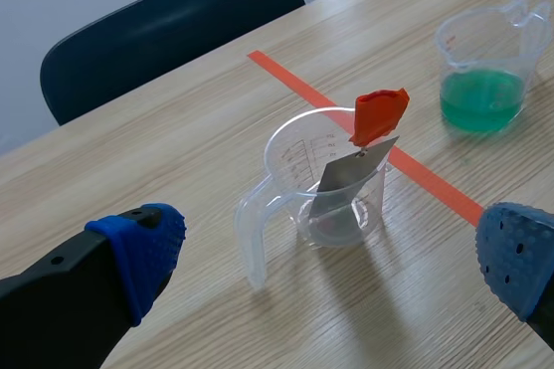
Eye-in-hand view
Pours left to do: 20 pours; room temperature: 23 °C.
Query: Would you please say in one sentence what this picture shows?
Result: Two blue-tipped gripper fingers are held over a wooden table with clear plastic jugs on it, one containing a metal-bladed tool with an orange-red end and another containing green liquid.
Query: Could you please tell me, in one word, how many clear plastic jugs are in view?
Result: Two
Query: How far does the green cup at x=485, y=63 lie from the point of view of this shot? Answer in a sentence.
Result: It's 32.5 cm away.
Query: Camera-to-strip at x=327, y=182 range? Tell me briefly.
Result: Roughly 25.5 cm from the viewpoint.
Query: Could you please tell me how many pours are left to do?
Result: There are 20 pours left to do.
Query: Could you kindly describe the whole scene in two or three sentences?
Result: A light wood-grain table has a strip of orange-red tape running diagonally across it, with a dark chair behind. A clear jug near the middle holds a tool with a flat metal blade, and a jug at the upper right holds green liquid. Two black gripper fingers with blue textured covers reach in from the sides.
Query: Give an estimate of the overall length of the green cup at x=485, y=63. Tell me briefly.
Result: Somewhere around 11.6 cm.
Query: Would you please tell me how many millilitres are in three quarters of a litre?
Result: 750 millilitres
